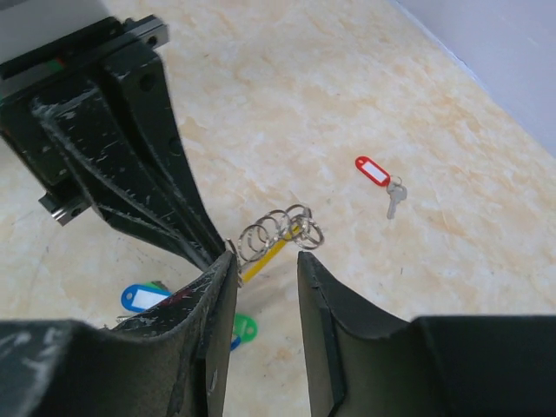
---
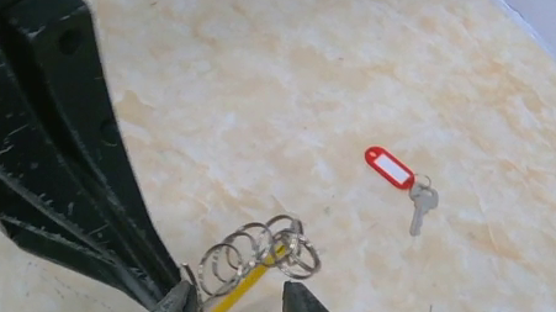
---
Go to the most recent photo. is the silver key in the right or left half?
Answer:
right
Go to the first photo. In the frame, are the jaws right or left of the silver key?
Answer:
left
